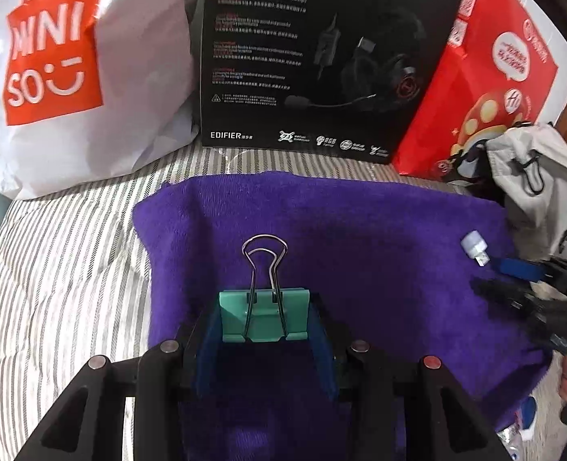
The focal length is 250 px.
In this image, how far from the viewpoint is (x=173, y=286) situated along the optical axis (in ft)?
0.367

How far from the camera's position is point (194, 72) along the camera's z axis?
0.541ft

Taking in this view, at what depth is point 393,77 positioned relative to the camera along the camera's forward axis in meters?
0.178

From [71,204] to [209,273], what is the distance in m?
0.157

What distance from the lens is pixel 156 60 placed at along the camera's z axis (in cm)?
12.2

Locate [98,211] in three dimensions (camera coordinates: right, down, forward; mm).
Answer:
(-153, -17, 165)

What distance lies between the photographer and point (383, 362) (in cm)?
6.5

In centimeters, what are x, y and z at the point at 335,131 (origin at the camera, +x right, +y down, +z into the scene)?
(5.2, -9.6, 22.6)

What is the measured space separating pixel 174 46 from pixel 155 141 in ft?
0.273

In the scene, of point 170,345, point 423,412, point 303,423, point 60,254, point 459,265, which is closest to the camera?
point 423,412

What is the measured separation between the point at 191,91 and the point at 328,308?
201 mm

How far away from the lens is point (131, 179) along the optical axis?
0.189 metres

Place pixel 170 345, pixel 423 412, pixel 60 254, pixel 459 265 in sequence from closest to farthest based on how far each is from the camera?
pixel 423 412
pixel 170 345
pixel 60 254
pixel 459 265

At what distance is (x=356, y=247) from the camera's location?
18.0 cm

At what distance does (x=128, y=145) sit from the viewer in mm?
159

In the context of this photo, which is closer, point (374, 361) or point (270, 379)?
point (374, 361)

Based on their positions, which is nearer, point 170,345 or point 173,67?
point 170,345

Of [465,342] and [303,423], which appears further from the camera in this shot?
[465,342]

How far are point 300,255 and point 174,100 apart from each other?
157mm

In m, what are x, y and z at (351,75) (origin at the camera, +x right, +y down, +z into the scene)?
(0.061, -0.132, 0.178)

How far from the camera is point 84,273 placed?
0.439 feet

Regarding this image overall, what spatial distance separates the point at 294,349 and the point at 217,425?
6.2cm

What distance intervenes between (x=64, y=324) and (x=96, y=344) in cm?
3.2
